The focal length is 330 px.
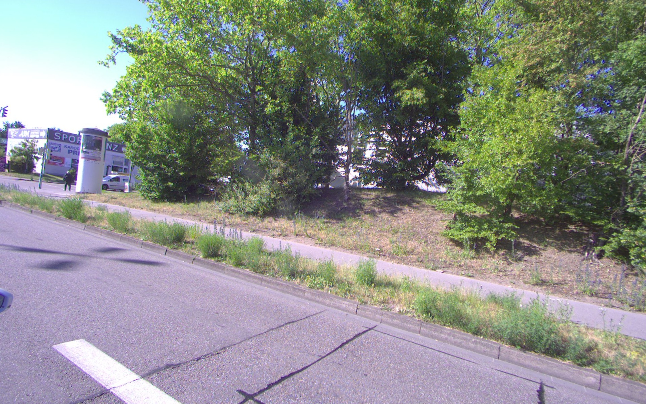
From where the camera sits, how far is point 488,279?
8.16 m

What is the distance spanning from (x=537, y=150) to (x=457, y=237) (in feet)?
9.89

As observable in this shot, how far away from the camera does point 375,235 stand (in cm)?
1132

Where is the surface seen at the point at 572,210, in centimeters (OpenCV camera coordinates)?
(637, -2, 853)

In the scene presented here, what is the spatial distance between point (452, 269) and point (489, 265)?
1072 millimetres

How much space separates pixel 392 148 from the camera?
1570 cm

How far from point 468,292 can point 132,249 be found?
754cm

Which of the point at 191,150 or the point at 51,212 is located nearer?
the point at 51,212

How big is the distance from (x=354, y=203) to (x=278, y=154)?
3890mm

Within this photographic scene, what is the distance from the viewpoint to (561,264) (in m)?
7.91

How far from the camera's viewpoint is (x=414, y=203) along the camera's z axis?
44.6 ft

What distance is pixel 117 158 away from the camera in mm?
53282

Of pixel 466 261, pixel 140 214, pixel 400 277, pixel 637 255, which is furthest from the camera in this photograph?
pixel 140 214

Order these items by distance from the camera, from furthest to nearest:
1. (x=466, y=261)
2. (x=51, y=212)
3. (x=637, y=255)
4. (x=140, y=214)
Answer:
(x=140, y=214) > (x=51, y=212) > (x=466, y=261) > (x=637, y=255)

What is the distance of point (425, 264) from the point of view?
903 cm

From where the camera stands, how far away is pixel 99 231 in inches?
373

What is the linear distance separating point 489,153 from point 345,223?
18.1 feet

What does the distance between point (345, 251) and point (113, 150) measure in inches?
2175

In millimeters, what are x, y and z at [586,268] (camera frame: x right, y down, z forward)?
(5664, 1183, 7172)

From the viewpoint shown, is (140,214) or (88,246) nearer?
(88,246)

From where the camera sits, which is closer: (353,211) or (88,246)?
(88,246)

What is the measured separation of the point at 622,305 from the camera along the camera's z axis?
687 centimetres

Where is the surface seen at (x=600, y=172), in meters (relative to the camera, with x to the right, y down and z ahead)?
(6.81, -0.92, 8.19)
